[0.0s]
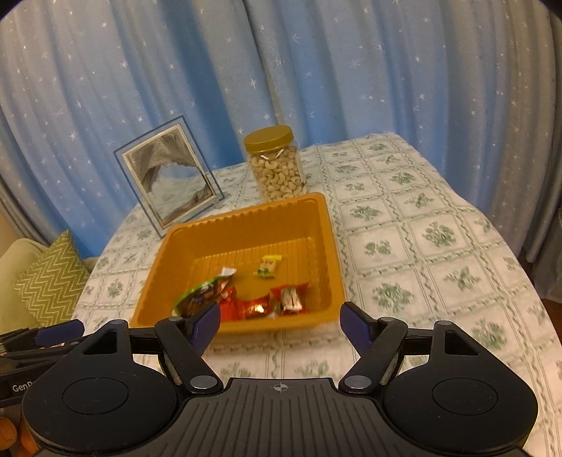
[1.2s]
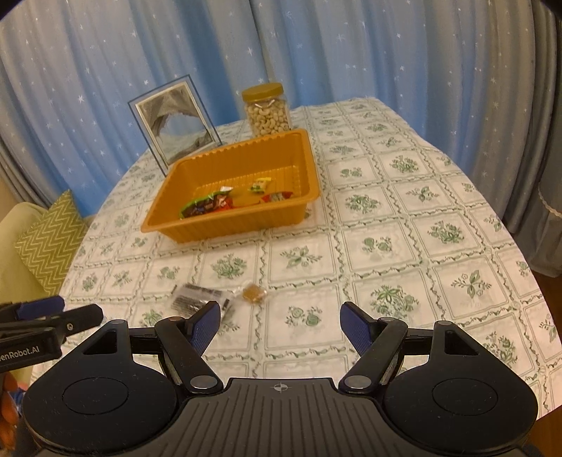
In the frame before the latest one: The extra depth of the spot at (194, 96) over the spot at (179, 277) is 10 inches.
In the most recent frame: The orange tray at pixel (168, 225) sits 14 inches from the camera.
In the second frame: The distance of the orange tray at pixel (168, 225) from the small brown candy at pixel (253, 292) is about 6 inches.
